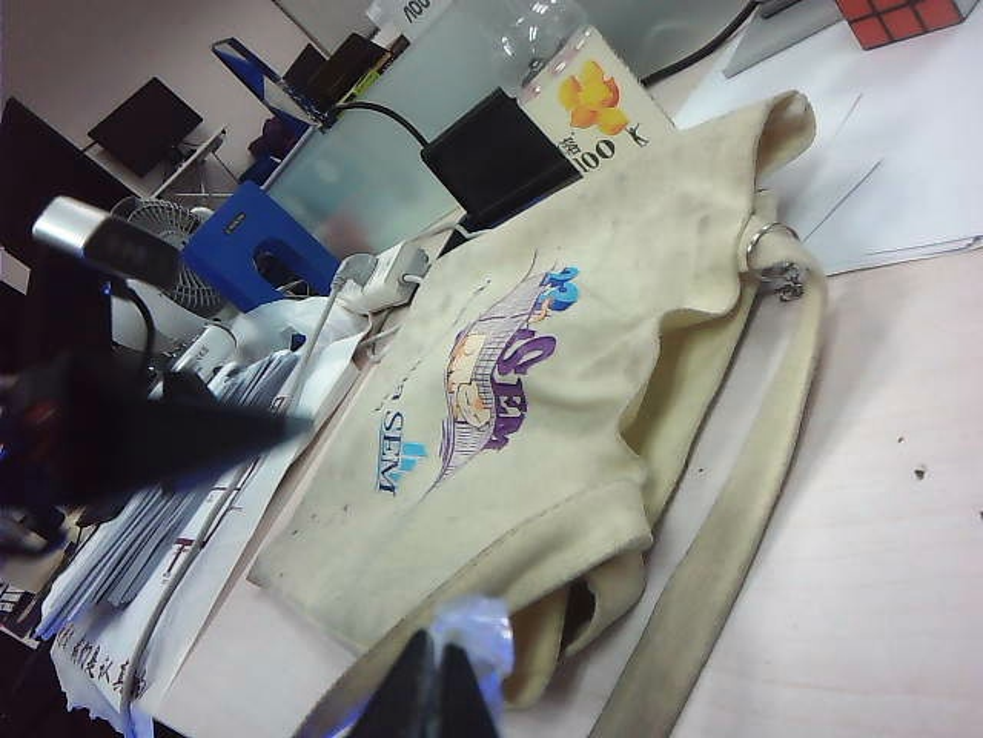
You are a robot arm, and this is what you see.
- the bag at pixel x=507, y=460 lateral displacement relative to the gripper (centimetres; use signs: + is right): +0.8
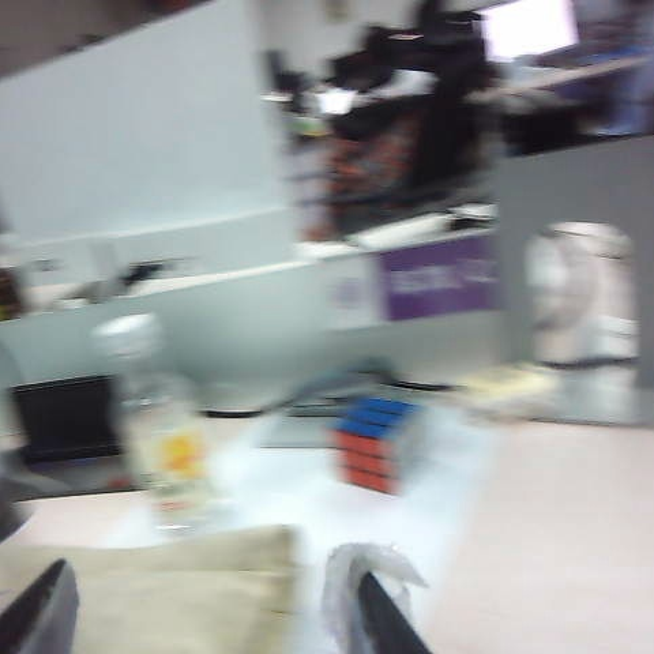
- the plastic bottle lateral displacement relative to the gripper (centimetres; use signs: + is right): -9.2
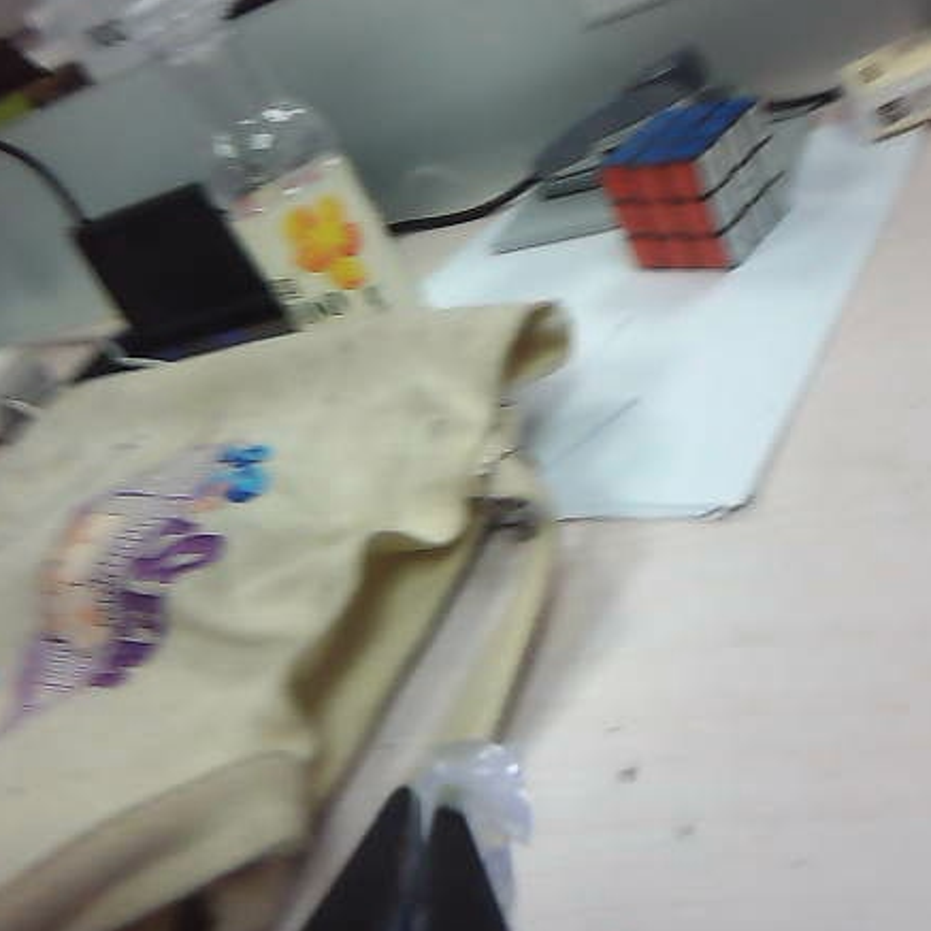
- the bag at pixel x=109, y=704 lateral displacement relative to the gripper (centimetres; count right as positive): -14.3
